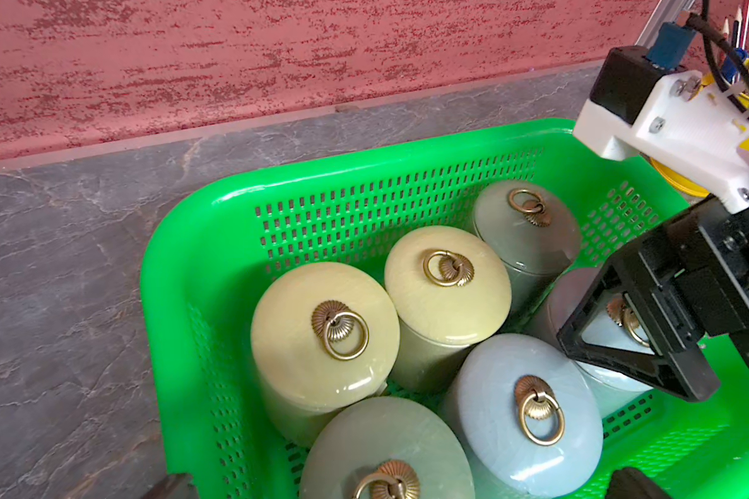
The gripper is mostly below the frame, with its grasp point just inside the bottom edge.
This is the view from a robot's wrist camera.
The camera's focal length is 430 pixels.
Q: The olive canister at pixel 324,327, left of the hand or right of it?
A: left
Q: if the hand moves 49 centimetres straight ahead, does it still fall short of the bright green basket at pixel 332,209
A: no
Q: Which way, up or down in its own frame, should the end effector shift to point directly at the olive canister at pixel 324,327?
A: down
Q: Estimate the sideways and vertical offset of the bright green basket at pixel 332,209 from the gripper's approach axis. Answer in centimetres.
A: 4.9 centimetres to the left and 2.6 centimetres down
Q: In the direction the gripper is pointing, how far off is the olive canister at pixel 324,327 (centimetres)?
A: roughly 11.4 centimetres
